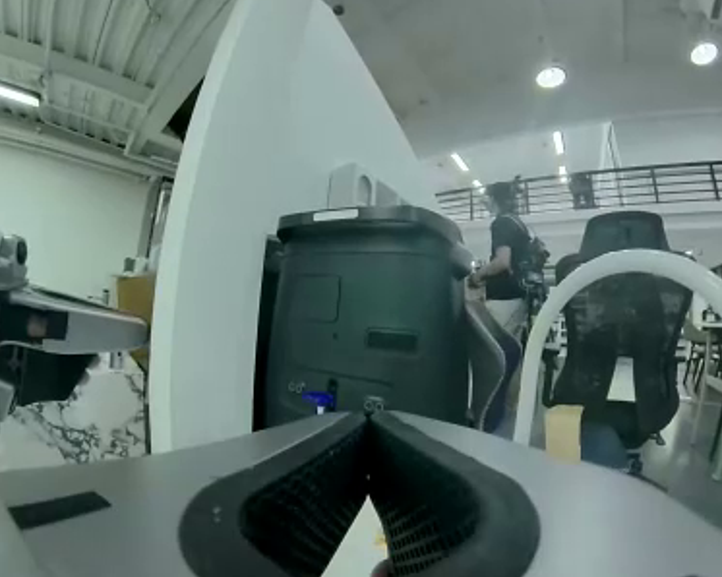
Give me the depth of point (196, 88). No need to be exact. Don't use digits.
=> Two hundred eleven centimetres.
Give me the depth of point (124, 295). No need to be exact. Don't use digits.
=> One hundred thirty-eight centimetres.
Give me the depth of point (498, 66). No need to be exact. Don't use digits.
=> Four hundred twenty-seven centimetres.
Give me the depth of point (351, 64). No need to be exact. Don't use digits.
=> Two hundred sixty-six centimetres.
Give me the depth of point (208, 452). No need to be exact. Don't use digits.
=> Seven centimetres.
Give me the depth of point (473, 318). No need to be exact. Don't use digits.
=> Seventy-eight centimetres.
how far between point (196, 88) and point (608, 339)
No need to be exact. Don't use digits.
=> Three hundred thirty-six centimetres.
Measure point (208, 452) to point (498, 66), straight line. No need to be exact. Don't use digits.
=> Six hundred forty-three centimetres.
